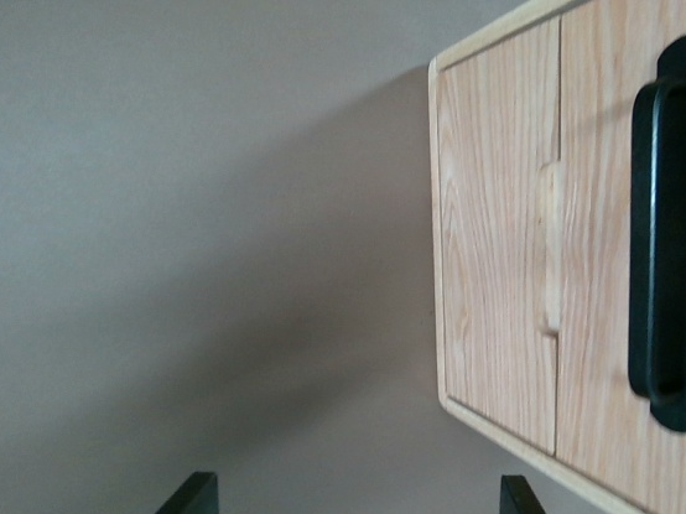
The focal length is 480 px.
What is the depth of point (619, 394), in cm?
30.6
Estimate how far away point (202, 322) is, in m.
0.389
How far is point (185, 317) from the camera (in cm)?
38.2
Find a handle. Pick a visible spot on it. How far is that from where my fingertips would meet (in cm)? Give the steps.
Where the fingertips would meet: at (355, 457), depth: about 16.3 cm
Handle: at (671, 235), depth: about 25.1 cm
Forward = object depth - fingertip depth = 25.1 - 16.3 = 8.8 cm
Right of the fingertips: about 16.0 cm
Down from the fingertips: about -8.8 cm
Distance = sqrt(forward^2 + right^2 + down^2) = sqrt(8.8^2 + 16.0^2 + (-8.8)^2) = 20.3 cm
